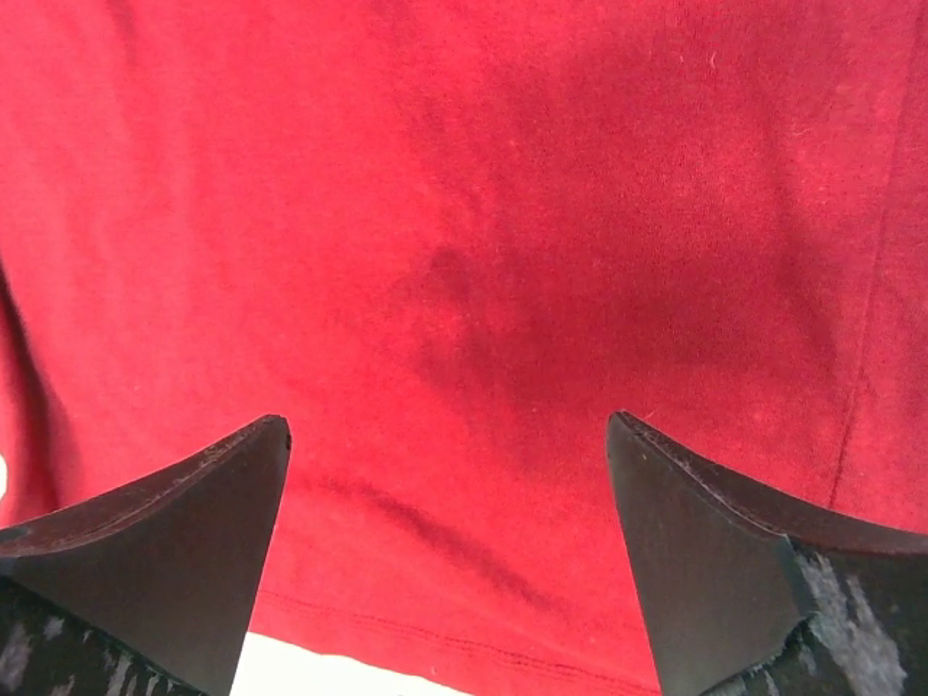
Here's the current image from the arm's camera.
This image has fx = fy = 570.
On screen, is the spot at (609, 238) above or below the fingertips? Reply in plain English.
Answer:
In the photo, the spot at (609, 238) is above the fingertips.
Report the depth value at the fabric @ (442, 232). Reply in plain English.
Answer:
Somewhere near 17.8 cm.
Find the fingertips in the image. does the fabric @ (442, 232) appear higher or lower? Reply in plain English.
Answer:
In the image, the fabric @ (442, 232) appears higher than the fingertips.
